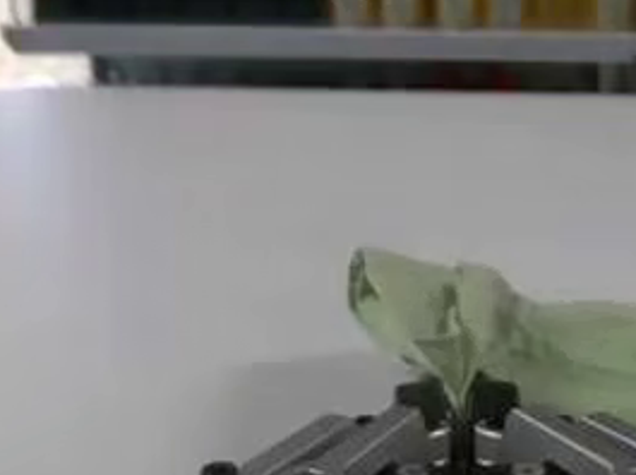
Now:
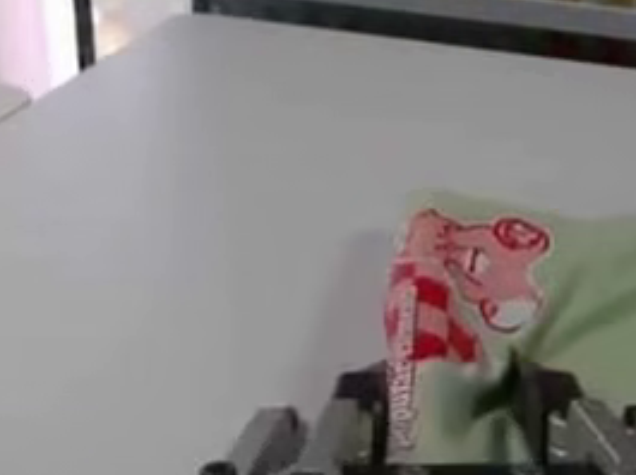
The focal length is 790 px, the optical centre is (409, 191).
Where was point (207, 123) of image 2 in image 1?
out of view
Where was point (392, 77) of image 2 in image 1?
[179, 126]
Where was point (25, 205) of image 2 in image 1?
out of view
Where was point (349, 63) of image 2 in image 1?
[144, 117]
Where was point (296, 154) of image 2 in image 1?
[53, 208]
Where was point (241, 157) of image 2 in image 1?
out of view
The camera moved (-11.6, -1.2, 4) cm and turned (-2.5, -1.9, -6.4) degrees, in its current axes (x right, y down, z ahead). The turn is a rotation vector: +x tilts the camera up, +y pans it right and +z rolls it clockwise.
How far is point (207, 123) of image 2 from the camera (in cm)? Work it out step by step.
Match in image 1: out of view, so can't triangulate
Estimated depth ~ 39.1 cm
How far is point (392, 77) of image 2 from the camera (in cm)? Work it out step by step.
Match in image 1: (179, 126)
Lens distortion: small
With the camera's turn undone = (179, 126) rotated by (2.5, 1.9, 6.4) degrees = (217, 68)
Parallax in x = 217 - 392 = -175 px
Pixels from centre = 217 - 409 = -192 px
Depth = (focal length * move right - pixels from centre * move ahead) / parallax = (790 * (-11.6) - (-192) * 4) / (-175) = (-9164 - (-768)) / (-175) = -8396 / (-175) = 48.0 cm
